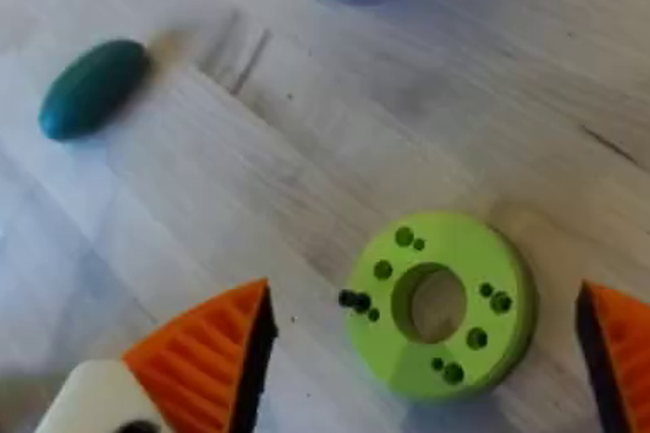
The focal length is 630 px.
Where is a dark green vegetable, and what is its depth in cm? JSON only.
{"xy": [93, 88], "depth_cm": 40.6}
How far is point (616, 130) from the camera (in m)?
0.286
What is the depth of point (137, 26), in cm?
43.1
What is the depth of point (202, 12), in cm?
40.7
